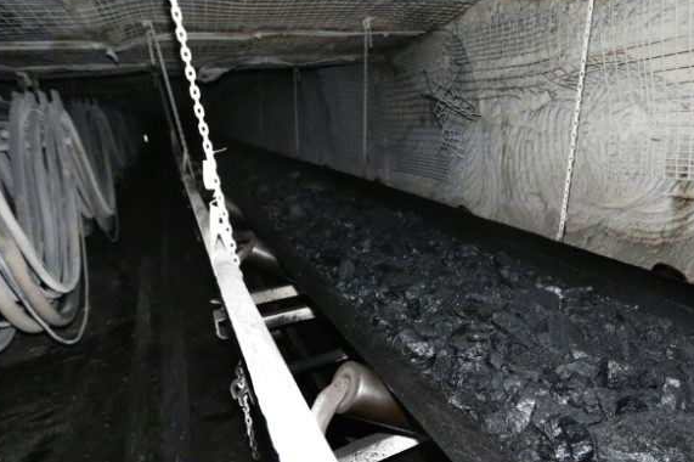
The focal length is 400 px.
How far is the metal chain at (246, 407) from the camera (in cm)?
157.3
